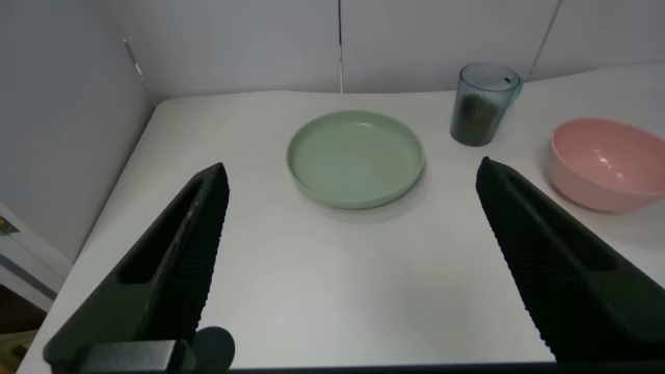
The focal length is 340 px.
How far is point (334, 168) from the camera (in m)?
0.52
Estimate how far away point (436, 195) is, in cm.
47.8
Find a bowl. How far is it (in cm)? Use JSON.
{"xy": [606, 154], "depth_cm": 47.2}
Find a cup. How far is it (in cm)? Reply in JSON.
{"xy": [485, 109], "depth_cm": 48.9}
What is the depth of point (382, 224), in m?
0.45
